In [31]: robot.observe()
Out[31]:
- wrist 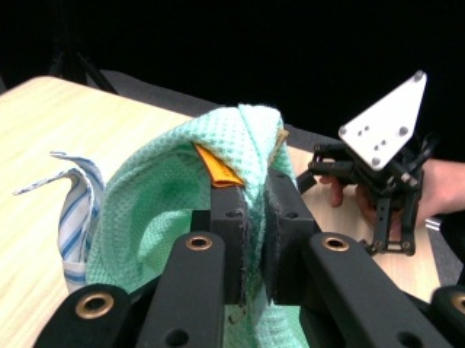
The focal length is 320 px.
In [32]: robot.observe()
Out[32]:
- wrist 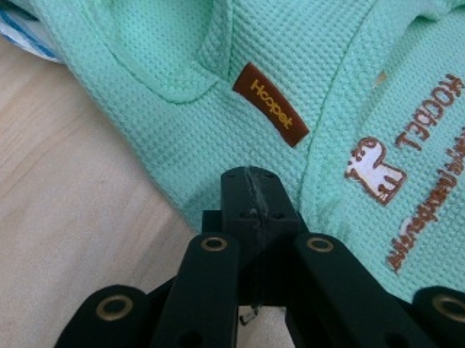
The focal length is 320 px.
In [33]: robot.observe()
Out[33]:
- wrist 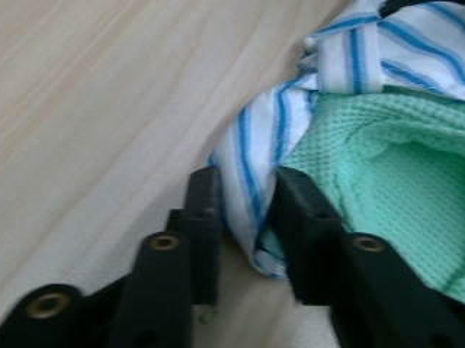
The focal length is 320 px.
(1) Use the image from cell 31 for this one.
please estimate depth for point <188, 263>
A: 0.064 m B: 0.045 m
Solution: A
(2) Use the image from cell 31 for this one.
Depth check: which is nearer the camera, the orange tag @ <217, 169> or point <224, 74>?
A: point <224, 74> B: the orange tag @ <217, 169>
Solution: B
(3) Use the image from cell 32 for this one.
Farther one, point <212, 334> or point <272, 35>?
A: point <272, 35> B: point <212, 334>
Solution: A
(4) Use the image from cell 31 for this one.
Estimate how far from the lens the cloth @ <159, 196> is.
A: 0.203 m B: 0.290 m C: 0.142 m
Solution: C
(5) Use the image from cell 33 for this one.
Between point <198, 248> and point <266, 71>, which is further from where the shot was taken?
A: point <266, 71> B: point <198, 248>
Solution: A
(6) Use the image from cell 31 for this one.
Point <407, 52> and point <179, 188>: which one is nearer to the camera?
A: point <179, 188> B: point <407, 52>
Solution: A
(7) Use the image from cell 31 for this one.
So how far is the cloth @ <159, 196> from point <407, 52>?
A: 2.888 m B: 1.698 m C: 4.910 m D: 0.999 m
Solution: D
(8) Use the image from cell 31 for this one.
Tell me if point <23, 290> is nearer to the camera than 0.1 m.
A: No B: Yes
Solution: A
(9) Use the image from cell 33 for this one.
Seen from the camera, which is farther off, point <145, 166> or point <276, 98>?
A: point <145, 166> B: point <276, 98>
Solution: A
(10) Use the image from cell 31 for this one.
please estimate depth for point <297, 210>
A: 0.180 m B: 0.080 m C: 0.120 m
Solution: B
